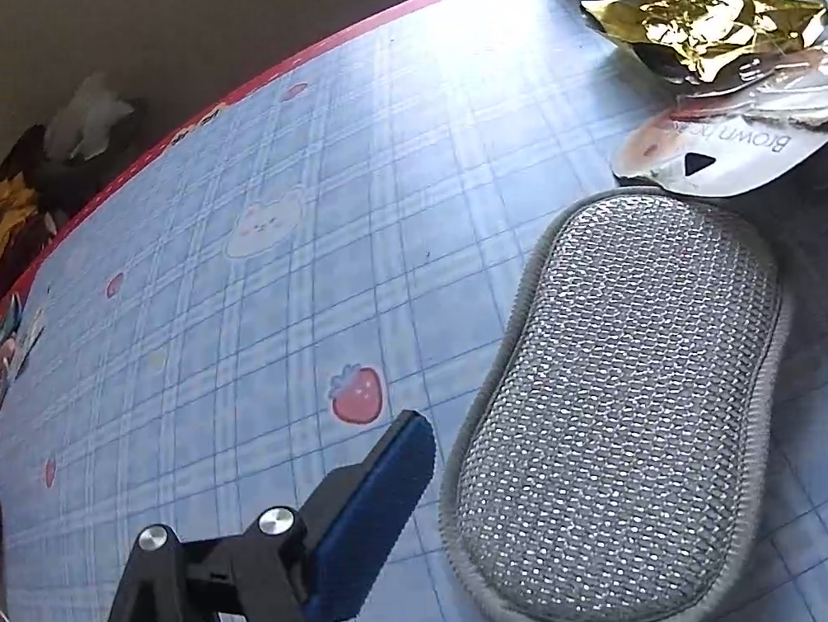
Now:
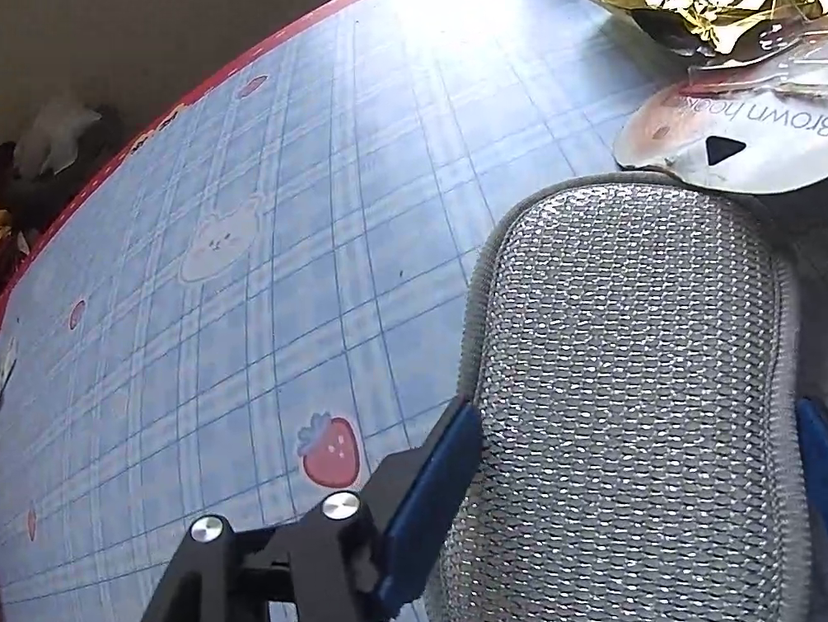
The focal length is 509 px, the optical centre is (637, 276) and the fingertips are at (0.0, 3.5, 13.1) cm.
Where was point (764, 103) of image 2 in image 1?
[734, 126]
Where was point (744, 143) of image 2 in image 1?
[714, 158]
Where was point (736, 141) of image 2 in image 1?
[708, 156]
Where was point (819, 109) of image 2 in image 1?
[776, 130]
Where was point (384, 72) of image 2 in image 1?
[418, 87]
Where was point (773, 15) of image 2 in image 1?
[754, 49]
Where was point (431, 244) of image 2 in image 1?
[454, 232]
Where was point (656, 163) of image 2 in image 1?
[643, 174]
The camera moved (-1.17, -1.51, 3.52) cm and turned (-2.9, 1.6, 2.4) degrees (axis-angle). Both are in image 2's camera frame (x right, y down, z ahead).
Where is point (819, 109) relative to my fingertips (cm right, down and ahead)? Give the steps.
Same point in image 1: (776, 130)
Lens distortion: too large to triangulate
Estimated depth ≈ 13.7 cm
Right of the camera ≈ 5.3 cm
Down from the camera ≈ -4.9 cm
Offset = (right, down, depth) − fingertips = (5.3, -4.9, 13.7) − (0.0, 3.5, 13.1) = (5.3, -8.4, 0.6) cm
Would the fingertips close on that exact spot? no
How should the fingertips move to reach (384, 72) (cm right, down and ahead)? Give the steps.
Same point in image 1: (418, 87)
Lens distortion: too large to triangulate
Estimated depth ≈ 25.0 cm
Right of the camera ≈ -14.6 cm
Down from the camera ≈ -11.7 cm
Offset = (right, down, depth) − fingertips = (-14.6, -11.7, 25.0) − (0.0, 3.5, 13.1) = (-14.6, -15.2, 11.9) cm
Would the fingertips close on that exact spot? no
